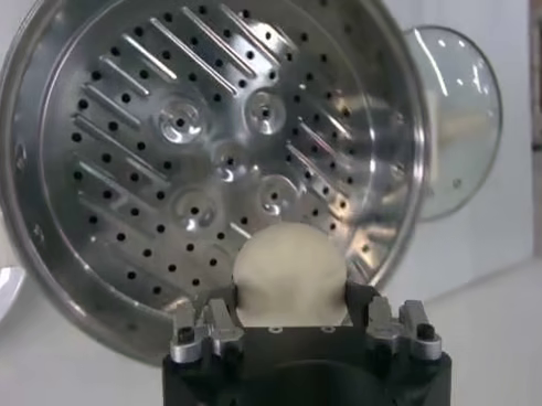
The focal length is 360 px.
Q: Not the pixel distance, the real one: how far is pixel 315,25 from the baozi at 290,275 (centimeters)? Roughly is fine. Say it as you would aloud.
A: Twenty-three centimetres.
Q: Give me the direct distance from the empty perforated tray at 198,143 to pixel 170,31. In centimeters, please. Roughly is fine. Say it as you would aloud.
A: Nine centimetres.
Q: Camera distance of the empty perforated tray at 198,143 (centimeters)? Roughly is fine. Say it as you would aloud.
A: Thirty centimetres.
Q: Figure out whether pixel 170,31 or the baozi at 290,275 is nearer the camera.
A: The baozi at 290,275.
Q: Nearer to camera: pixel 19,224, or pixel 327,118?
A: Pixel 19,224.
